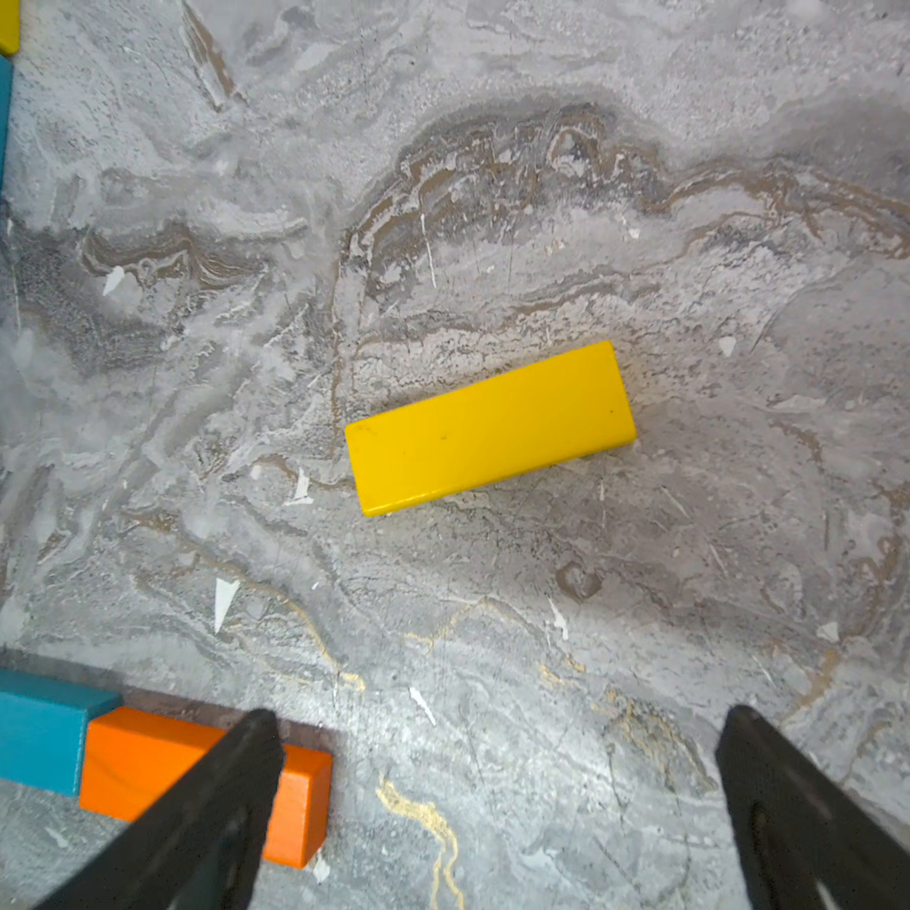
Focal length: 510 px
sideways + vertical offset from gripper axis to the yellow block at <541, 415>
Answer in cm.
Shift 1.0 centimeters right and 2.6 centimeters up.
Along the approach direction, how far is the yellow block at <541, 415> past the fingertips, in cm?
8.4 centimeters or so.
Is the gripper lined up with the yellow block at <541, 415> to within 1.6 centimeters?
Nope
